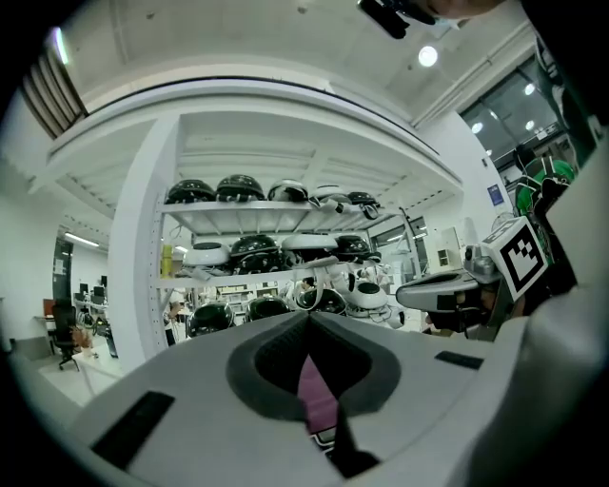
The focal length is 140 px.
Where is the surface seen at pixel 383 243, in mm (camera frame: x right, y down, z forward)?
(3182, 127, 5495)

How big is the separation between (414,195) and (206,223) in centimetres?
427.5

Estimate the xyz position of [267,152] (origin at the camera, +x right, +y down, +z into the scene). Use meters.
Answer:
(-0.476, -1.095, 1.591)

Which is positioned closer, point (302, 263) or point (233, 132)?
point (302, 263)

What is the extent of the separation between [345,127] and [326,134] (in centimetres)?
20.3

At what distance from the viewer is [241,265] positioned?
71.3 cm

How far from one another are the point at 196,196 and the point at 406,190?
3.640 m

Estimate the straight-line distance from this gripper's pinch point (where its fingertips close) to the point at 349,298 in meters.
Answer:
1.086

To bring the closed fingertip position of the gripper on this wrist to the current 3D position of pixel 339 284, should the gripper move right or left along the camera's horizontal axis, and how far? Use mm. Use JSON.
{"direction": "right", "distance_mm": 185}

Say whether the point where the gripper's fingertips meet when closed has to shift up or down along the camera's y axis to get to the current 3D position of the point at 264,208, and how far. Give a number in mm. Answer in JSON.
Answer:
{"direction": "up", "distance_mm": 244}

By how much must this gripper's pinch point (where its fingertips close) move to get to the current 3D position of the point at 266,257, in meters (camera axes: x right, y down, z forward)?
(-0.225, 0.037, 0.662)

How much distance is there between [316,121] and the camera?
103.3cm

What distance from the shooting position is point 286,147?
1575 millimetres

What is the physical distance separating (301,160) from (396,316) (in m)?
2.024

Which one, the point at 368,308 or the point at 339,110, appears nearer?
the point at 368,308

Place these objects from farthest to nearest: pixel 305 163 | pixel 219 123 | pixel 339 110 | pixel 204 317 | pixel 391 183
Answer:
pixel 391 183 → pixel 305 163 → pixel 339 110 → pixel 219 123 → pixel 204 317

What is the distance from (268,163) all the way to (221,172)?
0.686m

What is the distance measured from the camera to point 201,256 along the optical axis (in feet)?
2.192

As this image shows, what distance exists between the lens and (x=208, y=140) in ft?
3.965

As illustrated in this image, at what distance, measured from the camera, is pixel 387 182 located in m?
2.520

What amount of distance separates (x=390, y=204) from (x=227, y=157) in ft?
12.368

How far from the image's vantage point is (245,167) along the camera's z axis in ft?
5.746

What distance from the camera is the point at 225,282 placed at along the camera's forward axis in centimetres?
65.4

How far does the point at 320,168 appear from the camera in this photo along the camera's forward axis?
1.810 m

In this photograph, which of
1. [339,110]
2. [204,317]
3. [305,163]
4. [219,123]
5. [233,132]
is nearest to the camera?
[204,317]

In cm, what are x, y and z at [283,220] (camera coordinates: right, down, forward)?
(-18.7, -16.7, 114.3)

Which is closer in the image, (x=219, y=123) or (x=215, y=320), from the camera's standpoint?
(x=215, y=320)
